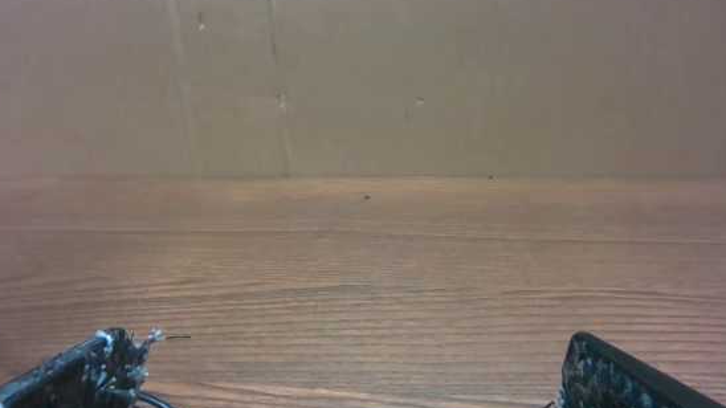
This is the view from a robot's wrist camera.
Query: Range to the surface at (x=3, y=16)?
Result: 23.2 in
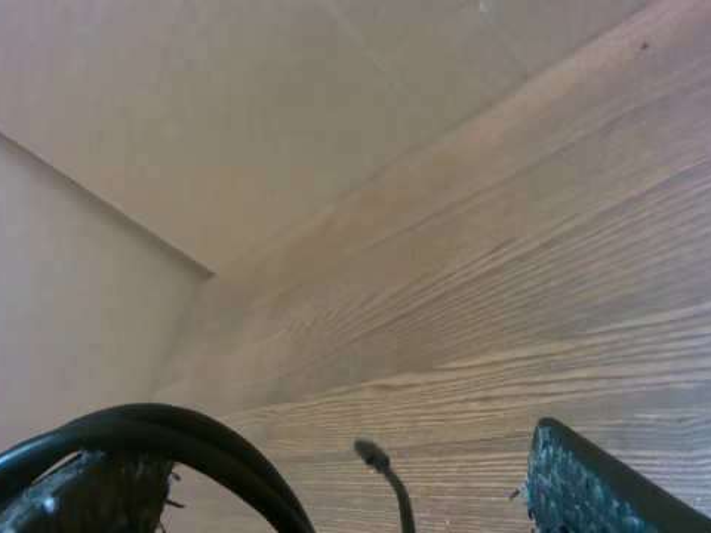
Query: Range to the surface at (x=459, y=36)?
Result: 23.0 in
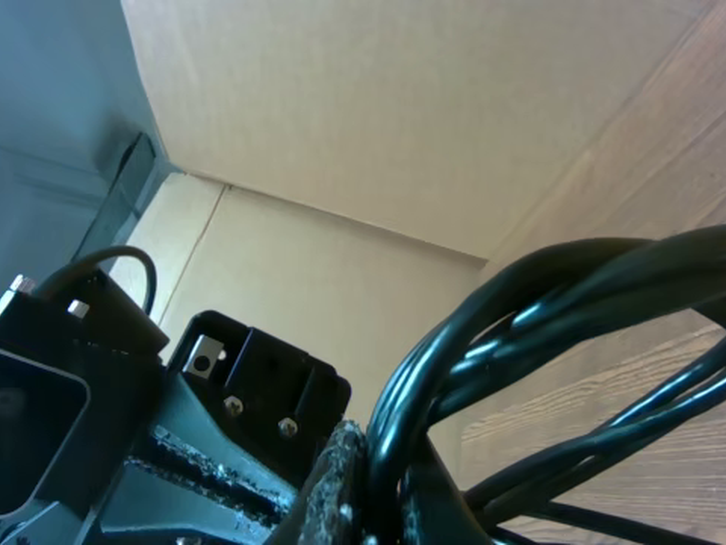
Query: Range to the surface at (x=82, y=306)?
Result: 8.7 in
